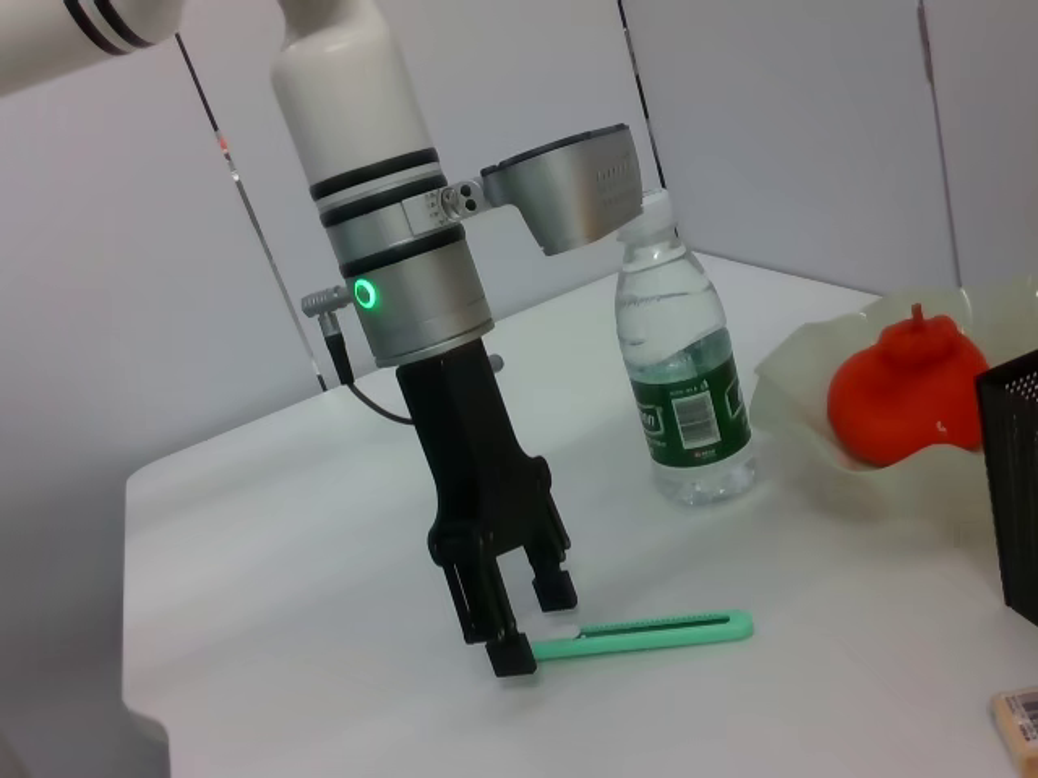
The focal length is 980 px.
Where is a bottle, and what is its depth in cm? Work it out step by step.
Location: (672, 324)
Edge pixels: (625, 361), (727, 335)
Size in pixels = sqrt((727 - 625)^2 + (361 - 335)^2) = 105 px
Physical size: about 5.7 cm
Depth = focal length * physical size / size in pixels = 980 * 5.7 / 105 = 53.2 cm
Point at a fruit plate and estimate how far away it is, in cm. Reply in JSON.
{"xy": [943, 482], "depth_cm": 46.6}
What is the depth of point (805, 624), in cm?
44.7
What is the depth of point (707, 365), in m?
0.530
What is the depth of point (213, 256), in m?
0.910
